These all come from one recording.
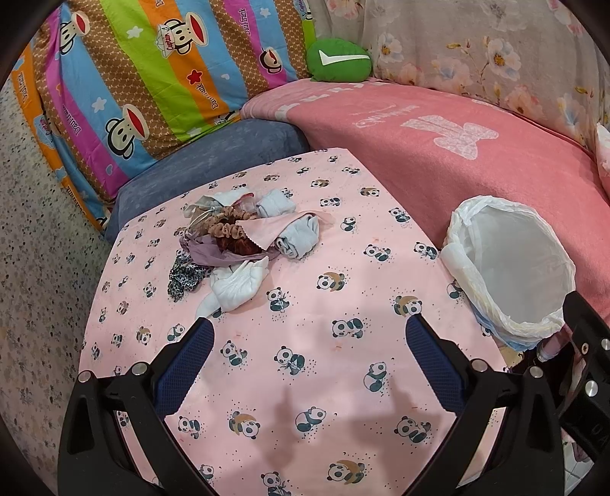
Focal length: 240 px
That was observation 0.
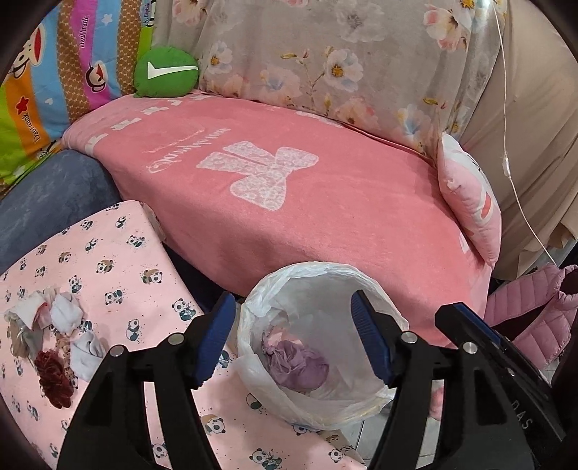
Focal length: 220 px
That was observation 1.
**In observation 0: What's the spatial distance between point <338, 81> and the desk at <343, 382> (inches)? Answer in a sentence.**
The actual distance between point <338, 81> and the desk at <343, 382> is close to 50.3 inches.

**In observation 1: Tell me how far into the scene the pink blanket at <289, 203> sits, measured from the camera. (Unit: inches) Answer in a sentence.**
Seen from the camera, the pink blanket at <289, 203> lies at a depth of 15.9 inches.

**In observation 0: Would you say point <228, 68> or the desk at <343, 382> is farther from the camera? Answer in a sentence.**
Between point <228, 68> and the desk at <343, 382>, the greater distance from the camera belongs to point <228, 68>.

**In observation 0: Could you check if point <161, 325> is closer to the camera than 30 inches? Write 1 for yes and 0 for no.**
1

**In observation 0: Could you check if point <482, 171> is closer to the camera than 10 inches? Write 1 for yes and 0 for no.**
0

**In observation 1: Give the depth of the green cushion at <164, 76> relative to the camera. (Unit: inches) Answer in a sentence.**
From the lens, the green cushion at <164, 76> is about 27.9 inches away.

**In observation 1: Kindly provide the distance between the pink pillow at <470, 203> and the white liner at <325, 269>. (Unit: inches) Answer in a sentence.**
The vector from the pink pillow at <470, 203> to the white liner at <325, 269> has a length of 18.2 inches.

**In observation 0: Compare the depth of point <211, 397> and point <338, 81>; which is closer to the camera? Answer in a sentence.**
Of the two, point <211, 397> and point <338, 81>, the one nearest the camera is point <211, 397>.

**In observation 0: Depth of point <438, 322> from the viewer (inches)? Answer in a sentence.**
By my estimate, point <438, 322> is 9.0 inches from the camera.

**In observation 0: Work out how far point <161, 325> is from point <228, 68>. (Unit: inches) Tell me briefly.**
Between point <161, 325> and point <228, 68>, the distance is 39.8 inches.

